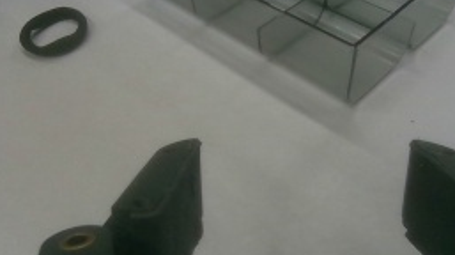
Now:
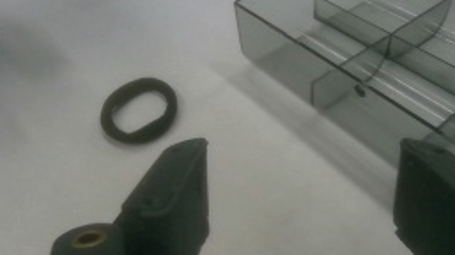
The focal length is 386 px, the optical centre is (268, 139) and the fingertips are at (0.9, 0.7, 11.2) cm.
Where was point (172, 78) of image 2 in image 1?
[83, 7]
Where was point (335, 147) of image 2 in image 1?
[217, 46]
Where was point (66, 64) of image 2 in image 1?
out of view
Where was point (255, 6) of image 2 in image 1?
out of view
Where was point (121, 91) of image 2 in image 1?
[37, 18]
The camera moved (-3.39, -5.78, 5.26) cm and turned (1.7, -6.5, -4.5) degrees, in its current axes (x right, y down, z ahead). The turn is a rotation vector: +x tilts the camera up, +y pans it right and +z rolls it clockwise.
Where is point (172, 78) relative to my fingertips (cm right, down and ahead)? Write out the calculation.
In image 1: (83, 7)
Lens distortion: small
Corrected for the turn = (83, 7) rotated by (-1.7, 6.5, 4.5) degrees = (145, 14)
Disparity in y = 14 - 78 = -64 px
Pixels from centre = 14 - 139 = -125 px
Depth = (focal length * move down - pixels from centre * move ahead) / disparity = (386 * (-5.78) - (-125) * 5.26) / (-64) = (-2231.08 - (-657.5)) / (-64) = -1573.58 / (-64) = 24.6 cm
Right of the camera = (x - centre x) * depth / focal length = (172 - 268) * 24.6 / 386 = -6.1 cm
Down from the camera = (y - centre y) * depth / focal length = (78 - 139) * 24.6 / 386 = -3.9 cm
From the fingertips = (right, down, depth) - fingertips = (-6.1, -3.9, 24.6) - (0.9, 0.7, 11.2) = (-7.0, -4.6, 13.4) cm
If I closed now, would that point be between the fingertips? no
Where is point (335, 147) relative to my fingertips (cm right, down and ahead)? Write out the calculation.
In image 1: (217, 46)
Lens distortion: small
Corrected for the turn = (217, 46) rotated by (-1.7, 6.5, 4.5) degrees = (268, 57)
Disparity in y = 57 - 147 = -90 px
Pixels from centre = 57 - 139 = -82 px
Depth = (focal length * move down - pixels from centre * move ahead) / disparity = (386 * (-5.78) - (-82) * 5.26) / (-90) = (-2231.08 - (-431.32)) / (-90) = -1799.76 / (-90) = 20.0 cm
Right of the camera = (x - centre x) * depth / focal length = (335 - 268) * 20.0 / 386 = 3.5 cm
Down from the camera = (y - centre y) * depth / focal length = (147 - 139) * 20.0 / 386 = 0.4 cm
From the fingertips = (right, down, depth) - fingertips = (3.5, 0.4, 20.0) - (0.9, 0.7, 11.2) = (2.6, -0.3, 8.8) cm
If I closed now, would that point be between the fingertips? no
